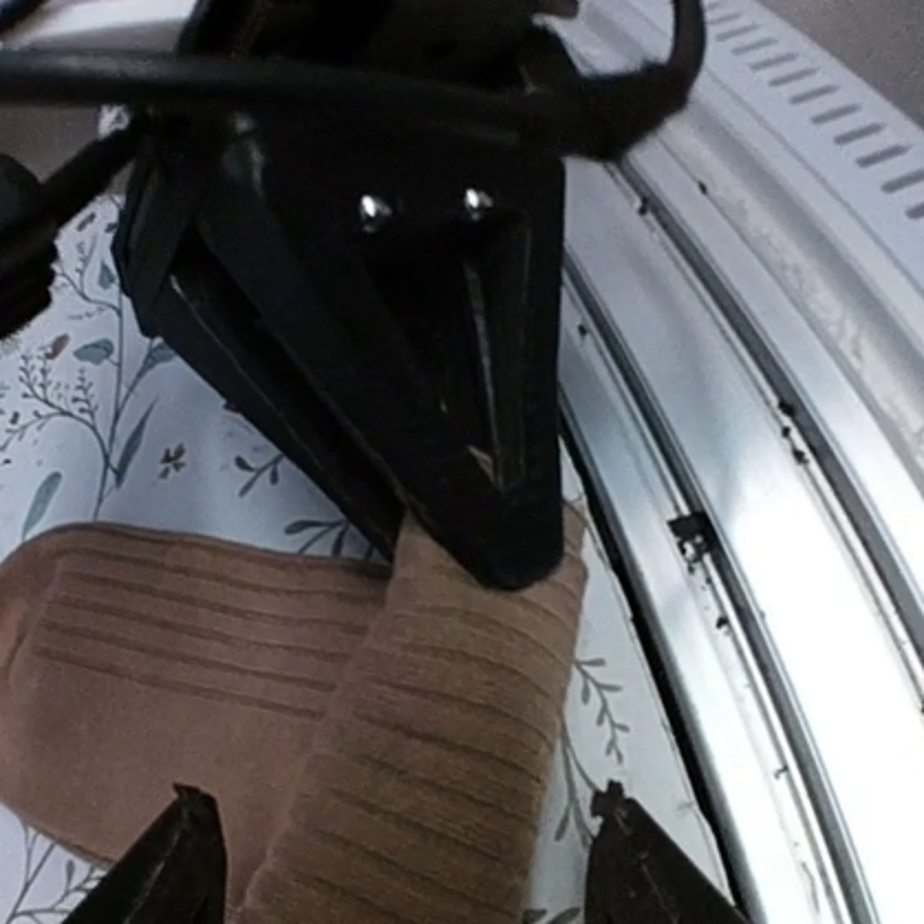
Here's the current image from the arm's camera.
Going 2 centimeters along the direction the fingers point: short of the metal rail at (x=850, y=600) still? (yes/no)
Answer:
yes
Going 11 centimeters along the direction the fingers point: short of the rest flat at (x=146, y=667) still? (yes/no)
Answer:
no
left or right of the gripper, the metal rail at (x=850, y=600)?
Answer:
right
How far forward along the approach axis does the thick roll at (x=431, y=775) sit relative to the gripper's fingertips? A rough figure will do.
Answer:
approximately 1 centimeter
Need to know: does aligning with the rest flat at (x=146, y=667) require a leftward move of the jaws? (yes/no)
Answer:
yes
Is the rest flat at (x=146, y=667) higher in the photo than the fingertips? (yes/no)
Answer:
yes
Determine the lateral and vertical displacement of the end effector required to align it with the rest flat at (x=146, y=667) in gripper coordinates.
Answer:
6.0 centimeters left, then 2.8 centimeters down
